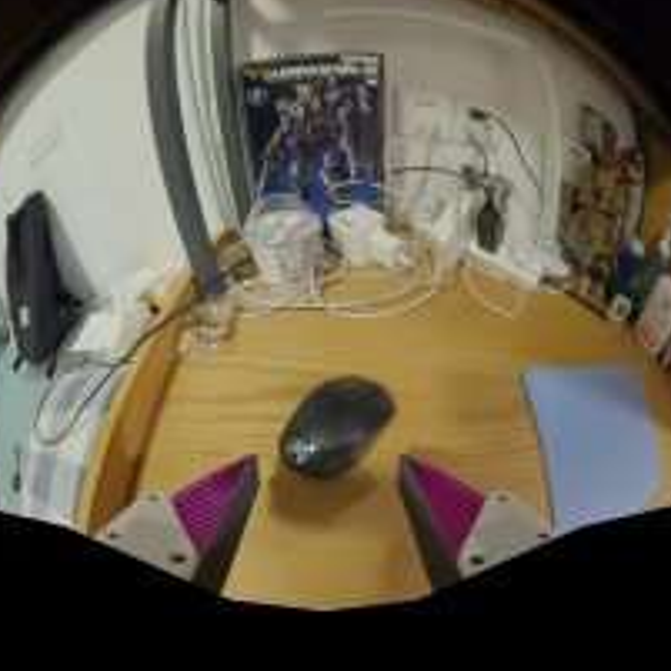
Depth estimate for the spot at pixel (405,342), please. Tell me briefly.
About 11.8 inches.
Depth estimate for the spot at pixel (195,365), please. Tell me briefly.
11.5 inches or so.
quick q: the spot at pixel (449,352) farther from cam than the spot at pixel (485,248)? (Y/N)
N
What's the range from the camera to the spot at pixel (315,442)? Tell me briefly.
The camera is 7.8 inches from the spot at pixel (315,442).
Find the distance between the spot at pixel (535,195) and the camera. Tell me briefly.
15.8 inches, roughly.
